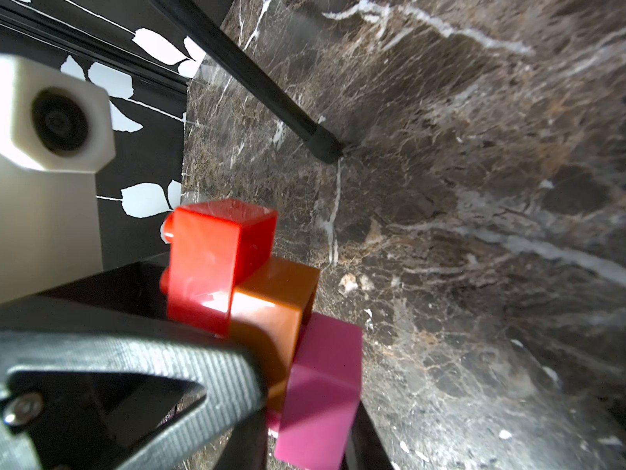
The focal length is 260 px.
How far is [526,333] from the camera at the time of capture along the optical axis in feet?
0.343

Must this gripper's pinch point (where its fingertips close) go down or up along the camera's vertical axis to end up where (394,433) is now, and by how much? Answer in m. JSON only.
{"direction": "down", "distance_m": 0.047}

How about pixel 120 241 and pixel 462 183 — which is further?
pixel 120 241

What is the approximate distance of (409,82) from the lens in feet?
0.506

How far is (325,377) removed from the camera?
70mm

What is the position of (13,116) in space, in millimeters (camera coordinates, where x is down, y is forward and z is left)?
(-34, 78, 92)

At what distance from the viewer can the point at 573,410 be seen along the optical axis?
9.3 centimetres

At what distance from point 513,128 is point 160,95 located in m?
0.697

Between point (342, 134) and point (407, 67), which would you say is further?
point (342, 134)

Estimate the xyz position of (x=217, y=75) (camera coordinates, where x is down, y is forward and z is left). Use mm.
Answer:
(-243, 431, 158)

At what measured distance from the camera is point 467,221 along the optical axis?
12.4 centimetres

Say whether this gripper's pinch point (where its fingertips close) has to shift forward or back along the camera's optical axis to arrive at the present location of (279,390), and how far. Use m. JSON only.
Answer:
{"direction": "back", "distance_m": 0.020}

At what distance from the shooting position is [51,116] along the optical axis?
0.291 ft

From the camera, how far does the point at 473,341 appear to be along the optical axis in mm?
118

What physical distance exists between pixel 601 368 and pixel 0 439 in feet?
0.582

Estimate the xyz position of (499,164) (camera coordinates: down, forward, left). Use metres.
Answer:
(-0.028, 0.117, -0.079)

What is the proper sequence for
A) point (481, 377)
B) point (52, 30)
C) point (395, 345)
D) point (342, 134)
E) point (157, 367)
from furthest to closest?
point (52, 30) → point (342, 134) → point (395, 345) → point (481, 377) → point (157, 367)

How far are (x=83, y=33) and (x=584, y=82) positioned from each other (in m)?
0.730

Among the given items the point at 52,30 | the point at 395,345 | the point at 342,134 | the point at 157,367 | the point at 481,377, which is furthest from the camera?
the point at 52,30

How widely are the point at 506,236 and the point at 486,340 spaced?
0.041 m

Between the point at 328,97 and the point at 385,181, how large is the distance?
91mm

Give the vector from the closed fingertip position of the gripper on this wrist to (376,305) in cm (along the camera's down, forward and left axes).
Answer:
(-1.3, 6.4, -4.1)

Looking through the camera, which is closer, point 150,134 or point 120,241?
point 120,241

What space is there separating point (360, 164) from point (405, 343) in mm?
105

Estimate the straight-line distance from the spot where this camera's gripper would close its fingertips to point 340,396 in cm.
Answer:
2.9

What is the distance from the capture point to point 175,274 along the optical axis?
0.073 metres

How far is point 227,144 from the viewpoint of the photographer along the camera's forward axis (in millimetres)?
370
